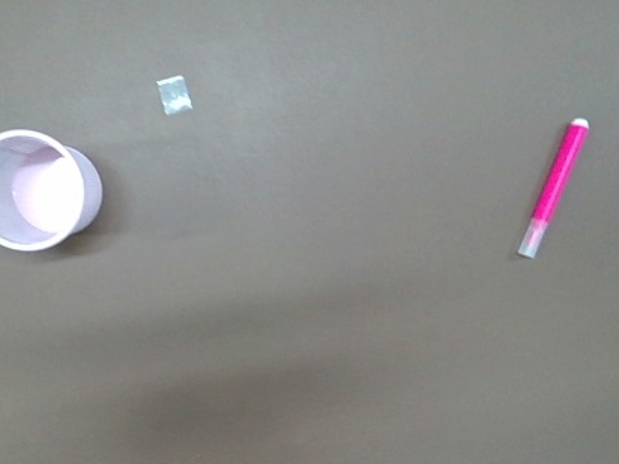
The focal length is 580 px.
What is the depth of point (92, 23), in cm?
50.2
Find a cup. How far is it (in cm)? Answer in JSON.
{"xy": [32, 188], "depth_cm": 51.9}
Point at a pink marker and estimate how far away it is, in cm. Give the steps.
Location: (576, 135)
Edges: (526, 255), (582, 119)
Size in the image = √((582 - 526)² + (255 - 119)²) = 147 px
Real size ≈ 13.1 cm
Depth = focal length × real size / size in the image = 580 × 13.1 / 147 = 51.7 cm
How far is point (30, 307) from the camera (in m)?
0.546
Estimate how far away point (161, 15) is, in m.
0.502
